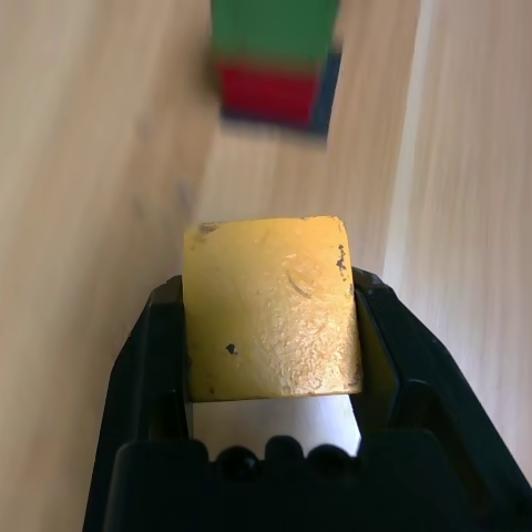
Query: Estimate the distance from the camera to the yellow block. [centimetres] Return JSON.
Result: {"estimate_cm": 10.5}
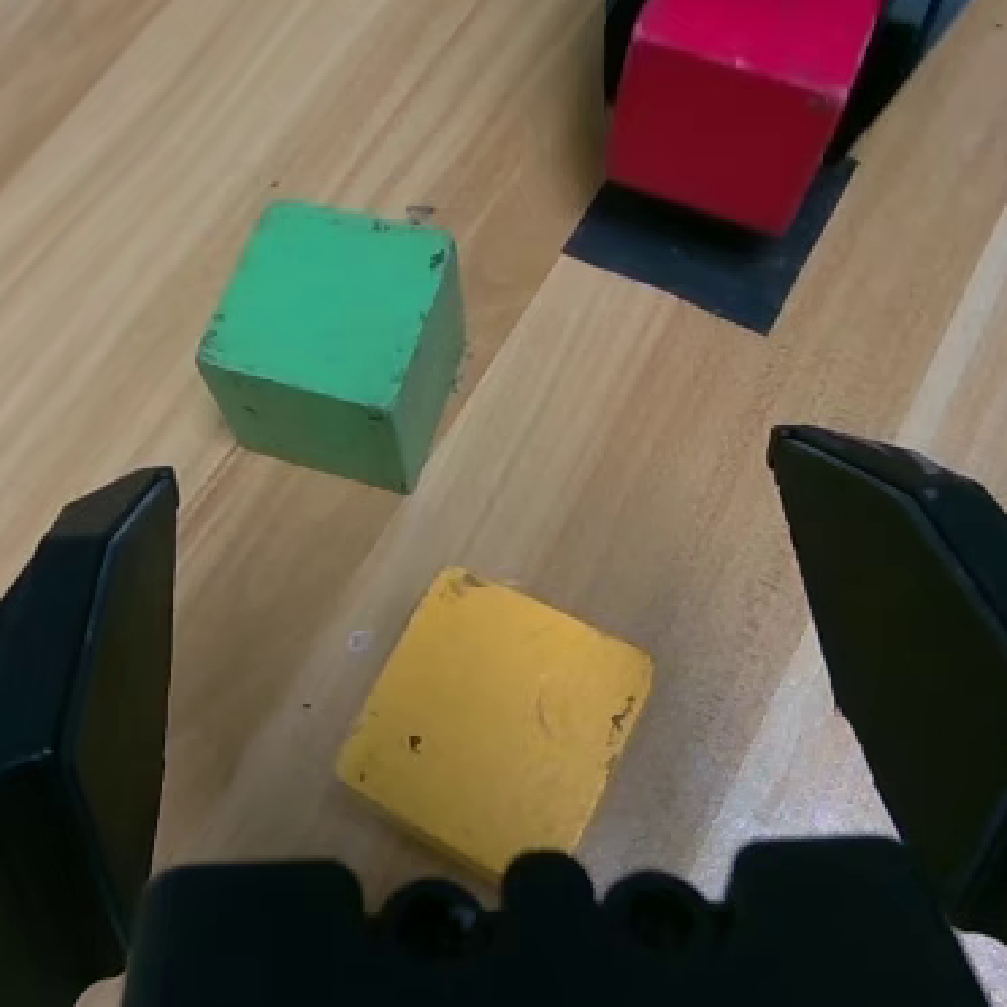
Query: Estimate the distance from the camera to the yellow block. [centimetres] Return JSON.
Result: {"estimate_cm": 16.8}
